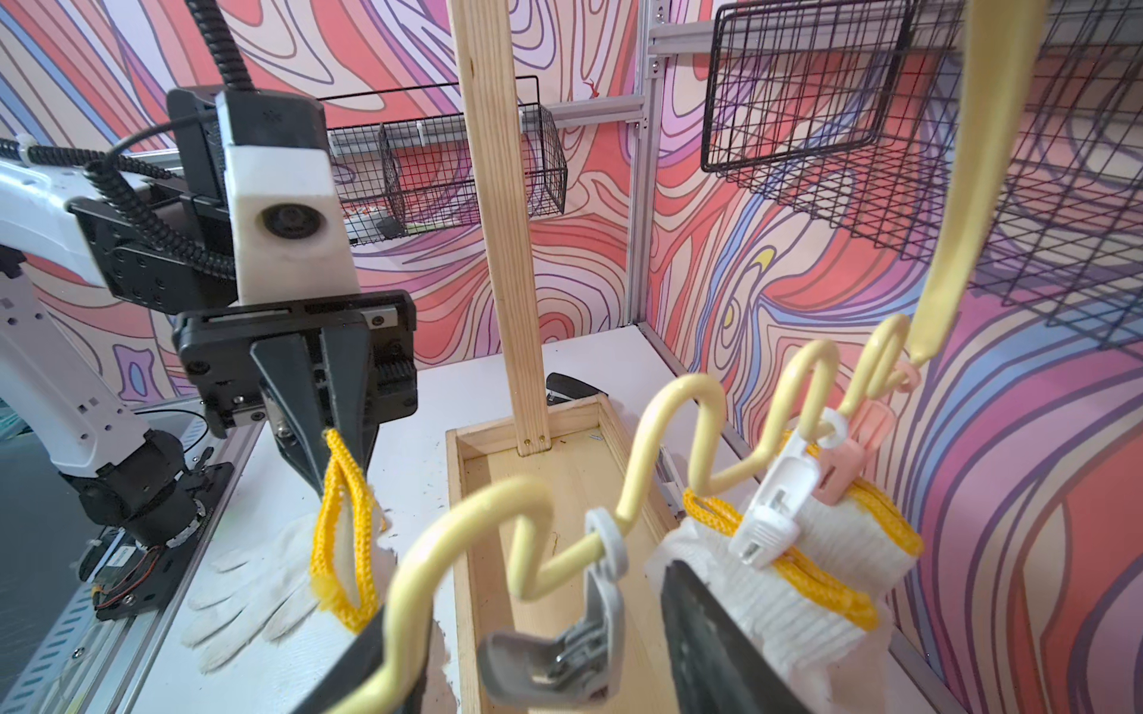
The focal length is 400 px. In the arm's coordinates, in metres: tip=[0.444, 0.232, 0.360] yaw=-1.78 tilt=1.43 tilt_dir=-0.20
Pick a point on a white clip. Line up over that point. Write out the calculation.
White clip: at (759, 551)
Spot straight below the gripper: (554, 584)
Gap right in the picture ~ 0.083 m
Gap up in the picture ~ 0.045 m
Picture right, in the arm's axes = (cos(yaw), sin(yaw)) = (cos(-1.78), sin(-1.78)) = (-0.208, -0.978)
Picture up, in the arm's axes = (-sin(yaw), cos(yaw)) = (0.978, -0.208)
Move = gap right * picture right + gap up * picture up = 0.083 * (-0.208, -0.978) + 0.045 * (0.978, -0.208) = (0.027, -0.091) m
Goal = tip + move = (0.444, 0.232) + (0.027, -0.091) = (0.471, 0.141) m
Length of the move = sqrt(0.027**2 + (-0.091)**2) = 0.095 m
Lined up to begin with (within 0.02 m)? 0.095 >= 0.02, so no
